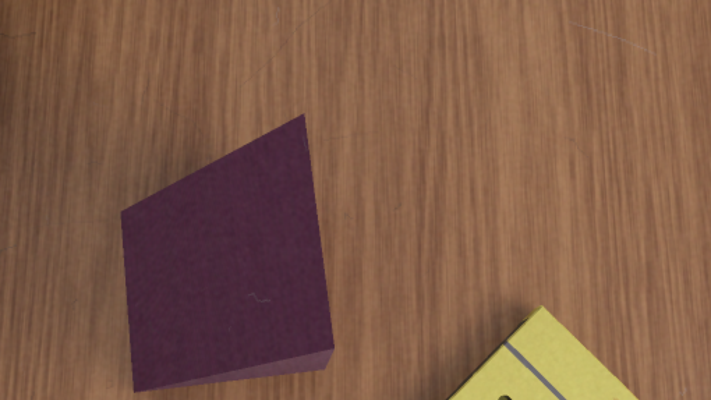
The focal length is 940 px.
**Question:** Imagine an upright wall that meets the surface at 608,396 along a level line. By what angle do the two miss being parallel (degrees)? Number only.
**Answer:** 90

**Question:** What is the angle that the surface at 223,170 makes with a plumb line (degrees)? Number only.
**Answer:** 37

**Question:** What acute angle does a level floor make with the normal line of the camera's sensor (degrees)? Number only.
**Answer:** 76

